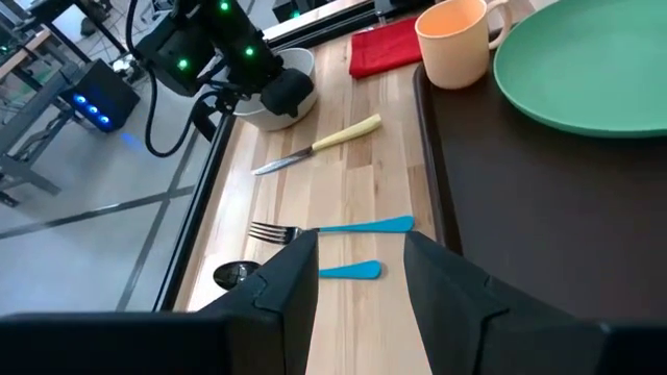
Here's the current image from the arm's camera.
Hit the spoon at (232, 272) sideways toward the nearest side edge of the frame. Which way is that, right or left? Answer: Left.
If the spoon at (232, 272) were slid straight up to the top edge of the photo, would it still be in the right half? Answer: No.
